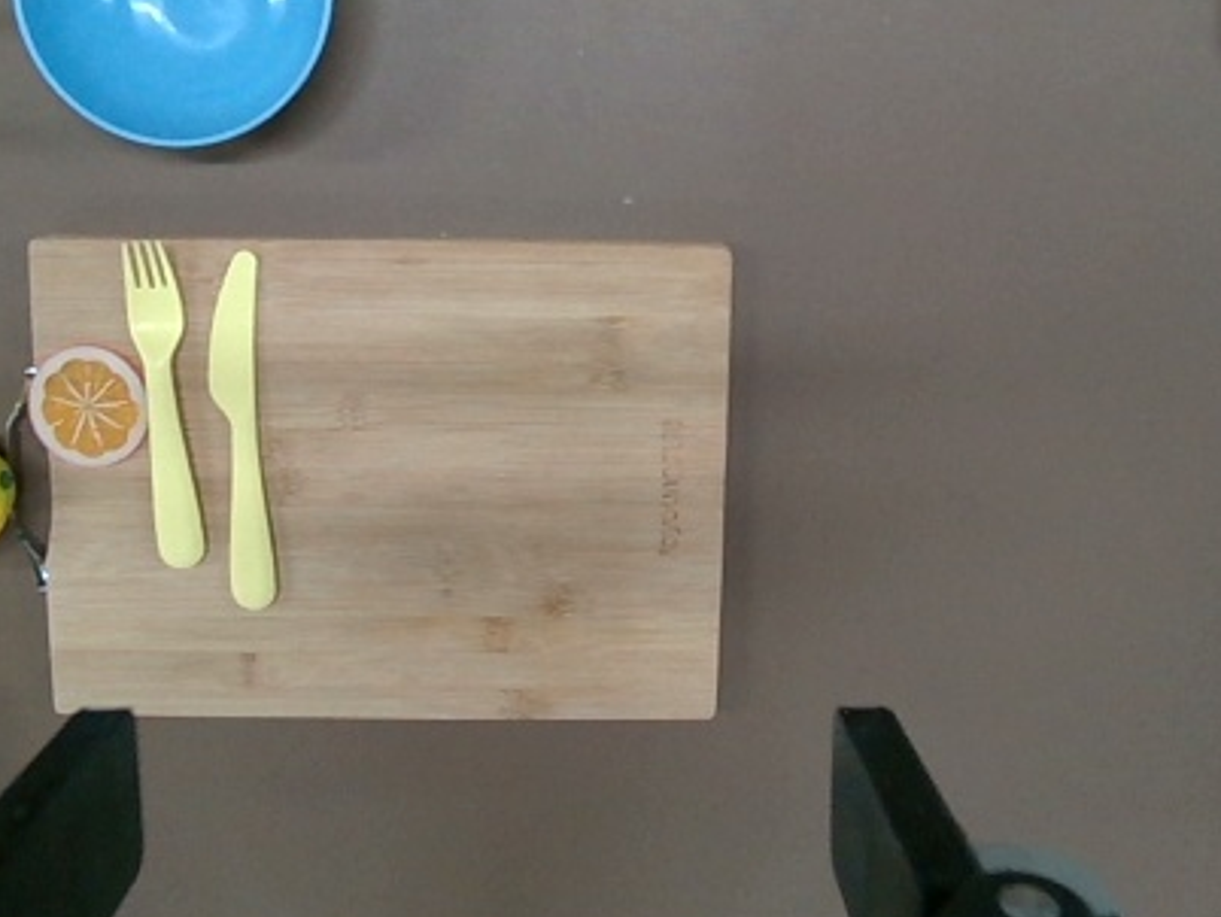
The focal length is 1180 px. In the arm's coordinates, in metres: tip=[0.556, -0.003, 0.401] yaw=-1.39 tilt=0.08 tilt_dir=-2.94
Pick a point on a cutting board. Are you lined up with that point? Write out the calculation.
Cutting board: at (496, 414)
Where the gripper would land: (538, 278)
Offset right in the picture ≈ -0.022 m
Offset up in the picture ≈ -0.065 m
Picture right, in the arm's axes = (cos(yaw), sin(yaw)) = (cos(-1.39), sin(-1.39)) = (0.180, -0.984)
Picture up, in the arm's axes = (-sin(yaw), cos(yaw)) = (0.984, 0.180)
Move = offset right × picture right + offset up × picture up = -0.022 × (0.180, -0.984) + (-0.065) × (0.984, 0.180) = (-0.068, 0.010) m
Target = tip + move = (0.556, -0.003) + (-0.068, 0.010) = (0.488, 0.007) m
Distance to move = √((-0.068)² + 0.010²) = 0.069 m
Lined up (within 0.02 m)? 0.069 ≥ 0.02, so no
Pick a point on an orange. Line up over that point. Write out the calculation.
Orange: at (89, 405)
Where the gripper would land: (538, 278)
Offset right in the picture ≈ -0.214 m
Offset up in the picture ≈ -0.054 m
Picture right, in the arm's axes = (cos(yaw), sin(yaw)) = (cos(-1.39), sin(-1.39)) = (0.180, -0.984)
Picture up, in the arm's axes = (-sin(yaw), cos(yaw)) = (0.984, 0.180)
Move = offset right × picture right + offset up × picture up = -0.214 × (0.180, -0.984) + (-0.054) × (0.984, 0.180) = (-0.092, 0.201) m
Target = tip + move = (0.556, -0.003) + (-0.092, 0.201) = (0.464, 0.198) m
Distance to move = √((-0.092)² + 0.201²) = 0.221 m
Lined up already (within 0.02 m)? 0.221 ≥ 0.02, so no
